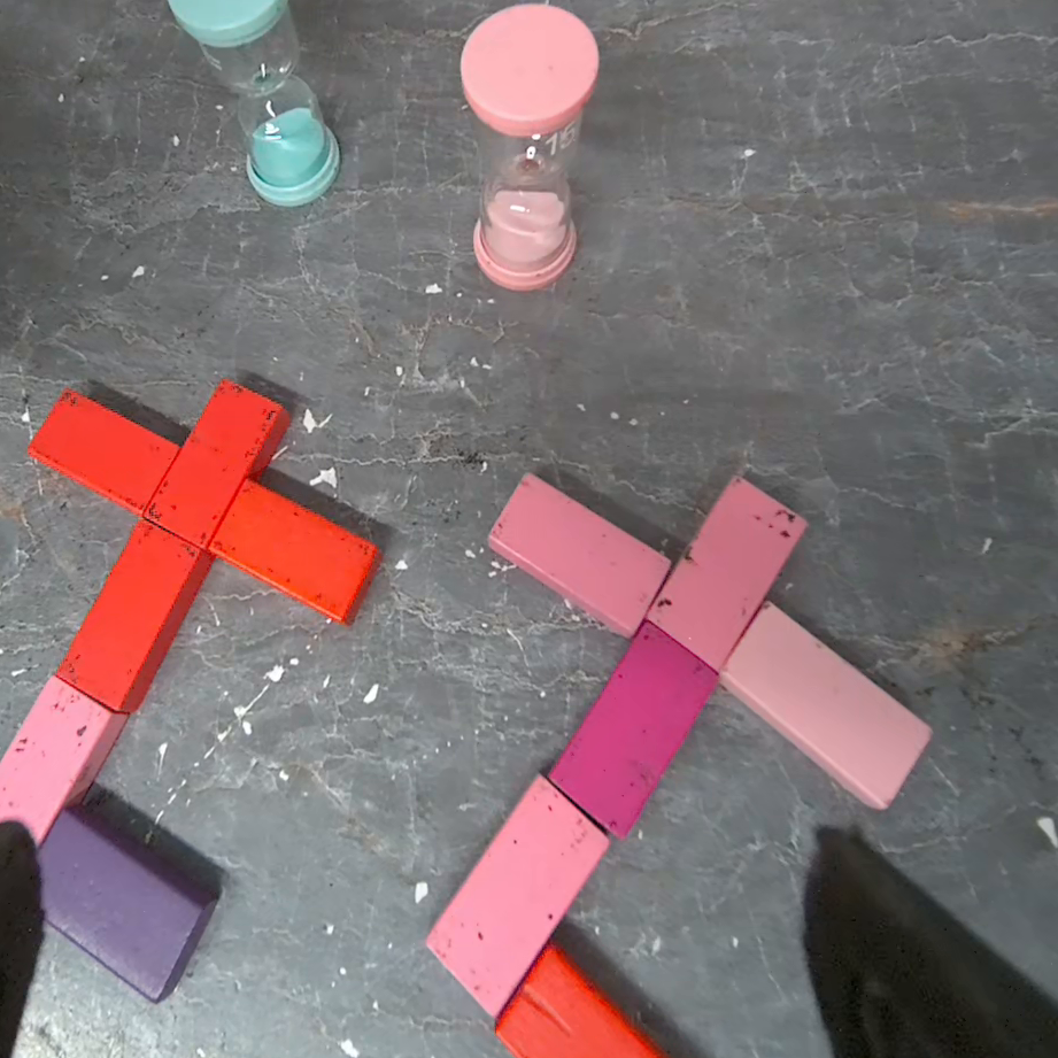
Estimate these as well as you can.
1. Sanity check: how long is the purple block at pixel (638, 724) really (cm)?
6 cm
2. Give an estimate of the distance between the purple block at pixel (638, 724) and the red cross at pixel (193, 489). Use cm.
18 cm
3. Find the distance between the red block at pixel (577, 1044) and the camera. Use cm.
23 cm
